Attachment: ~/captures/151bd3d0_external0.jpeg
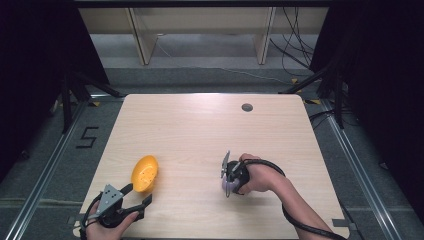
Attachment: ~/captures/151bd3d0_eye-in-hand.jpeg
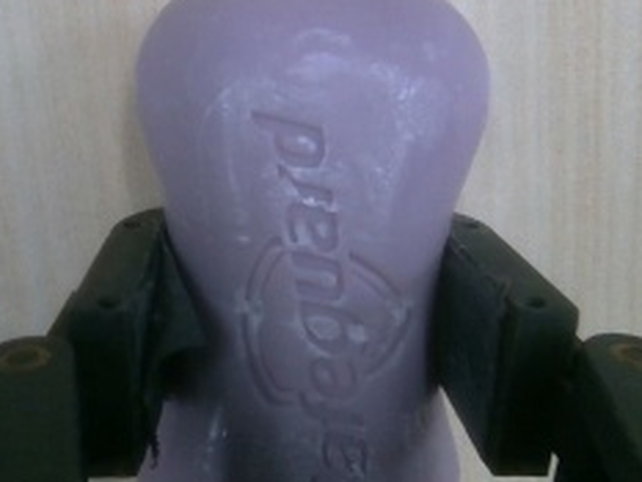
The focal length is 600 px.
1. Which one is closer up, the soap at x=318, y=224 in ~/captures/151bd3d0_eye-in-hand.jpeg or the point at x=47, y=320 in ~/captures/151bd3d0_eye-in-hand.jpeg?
The soap at x=318, y=224 in ~/captures/151bd3d0_eye-in-hand.jpeg
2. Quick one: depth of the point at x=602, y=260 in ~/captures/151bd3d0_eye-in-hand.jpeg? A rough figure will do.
Approximately 13 cm
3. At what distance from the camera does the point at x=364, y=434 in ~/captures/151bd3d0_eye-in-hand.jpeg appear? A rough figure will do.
Approximately 8 cm
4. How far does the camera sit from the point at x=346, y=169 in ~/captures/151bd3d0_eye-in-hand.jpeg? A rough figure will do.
Approximately 7 cm
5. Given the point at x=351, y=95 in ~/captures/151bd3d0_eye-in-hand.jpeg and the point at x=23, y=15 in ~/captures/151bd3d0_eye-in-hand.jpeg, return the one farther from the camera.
The point at x=23, y=15 in ~/captures/151bd3d0_eye-in-hand.jpeg
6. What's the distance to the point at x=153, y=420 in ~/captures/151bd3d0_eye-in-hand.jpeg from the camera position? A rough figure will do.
Approximately 7 cm
